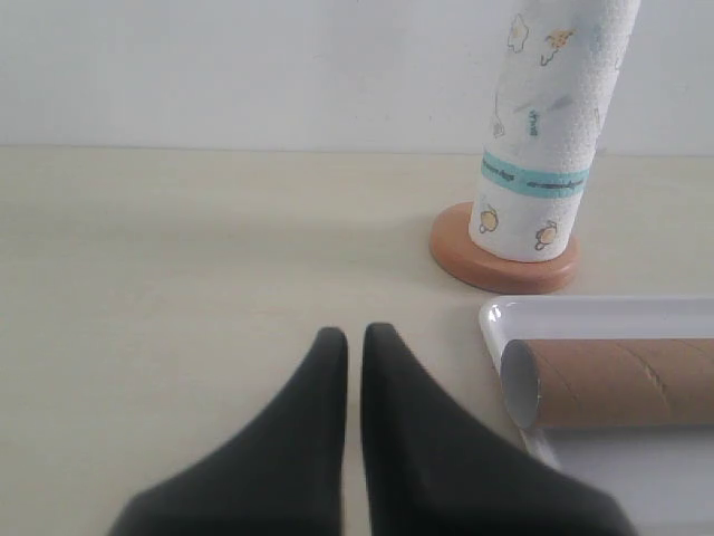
Prompt: How far are the fingers' ends from the paper towel roll seen at (566,45)? No need to be exact.
Response: 30 cm

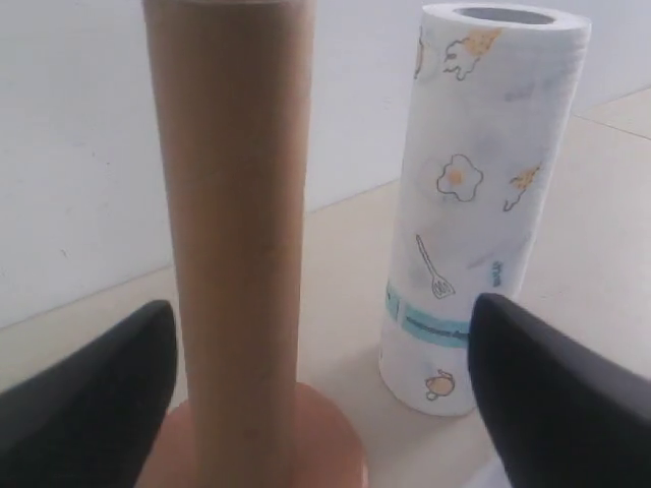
Prompt: How far are the fingers' ends from the cardboard tube? No need to be exact.
Response: 8 cm

